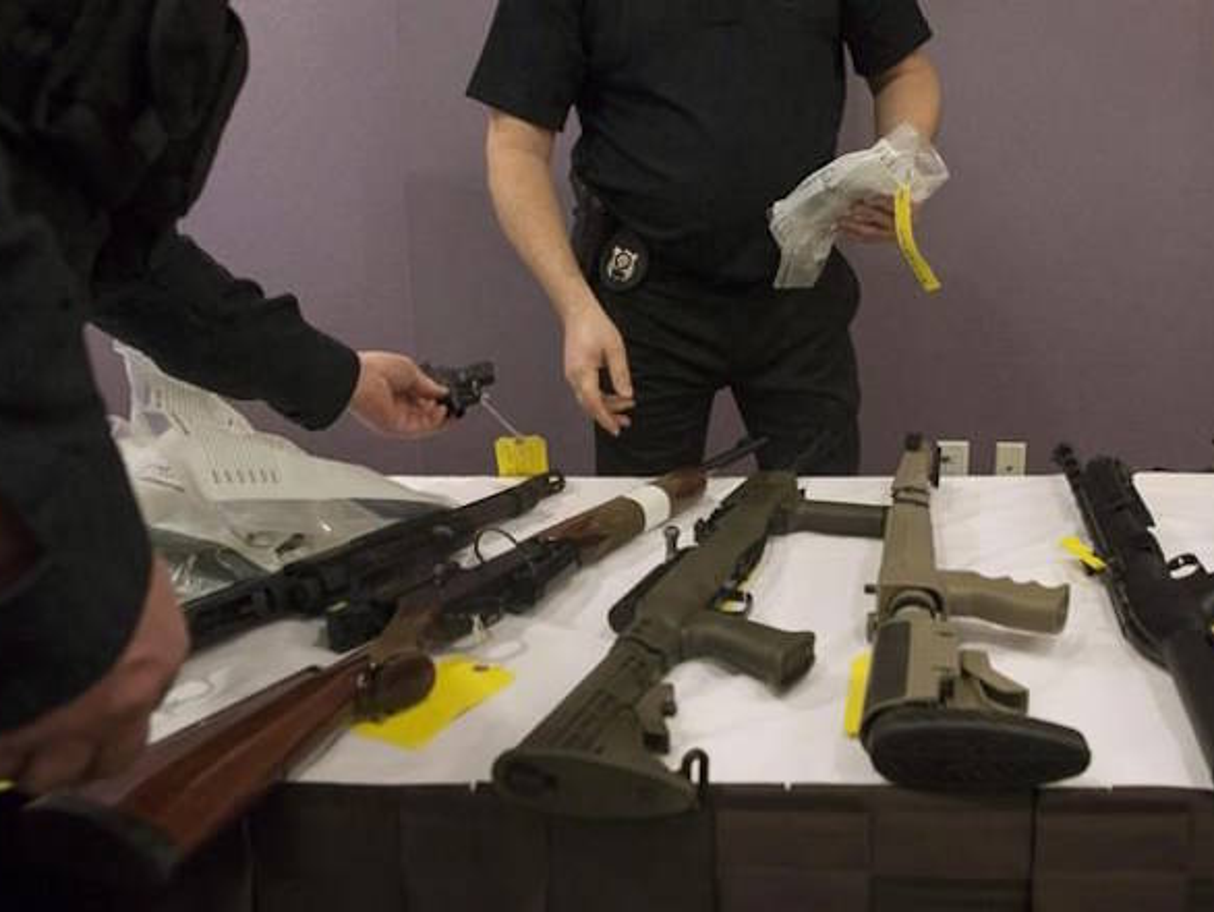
The distance between the lens and the olive green rifle located at (661,641) is 1.38 meters.
The range from the camera to the bolt-action rifle located at (324,703) is 1.26 meters.
The distance between the lens and the spot at (334,687) is 1.27 meters.
Of the spot at (92,173) and the spot at (315,490), the camera is closer to the spot at (92,173).
From the viewpoint of this photo, the spot at (3,577) is 0.90 meters away.
